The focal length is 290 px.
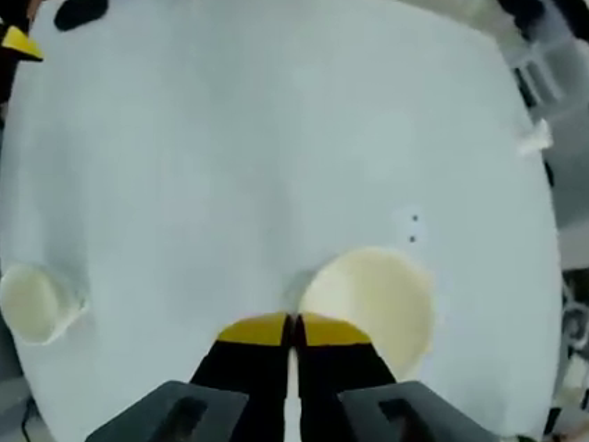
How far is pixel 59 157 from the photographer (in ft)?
0.917

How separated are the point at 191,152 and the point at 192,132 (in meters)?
0.026

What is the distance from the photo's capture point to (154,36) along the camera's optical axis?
33.4cm

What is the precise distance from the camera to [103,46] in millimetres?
307

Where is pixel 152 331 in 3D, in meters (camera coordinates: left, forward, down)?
(0.164, 0.299, 0.134)

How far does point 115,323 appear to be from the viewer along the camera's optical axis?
286 millimetres

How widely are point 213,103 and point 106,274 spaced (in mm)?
255

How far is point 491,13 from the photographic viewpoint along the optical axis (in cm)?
231.0

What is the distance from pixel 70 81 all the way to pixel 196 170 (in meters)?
0.240

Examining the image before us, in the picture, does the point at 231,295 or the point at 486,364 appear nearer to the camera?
the point at 231,295

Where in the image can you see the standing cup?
(39, 302)

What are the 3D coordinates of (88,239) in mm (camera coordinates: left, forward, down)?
(242, 286, 30)

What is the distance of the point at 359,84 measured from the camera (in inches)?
16.88

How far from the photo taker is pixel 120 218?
30.2 cm

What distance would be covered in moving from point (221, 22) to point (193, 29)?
0.046m

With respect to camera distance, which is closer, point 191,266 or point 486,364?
point 191,266

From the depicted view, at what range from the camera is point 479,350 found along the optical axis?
1.486ft

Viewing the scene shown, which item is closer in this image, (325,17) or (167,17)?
(167,17)
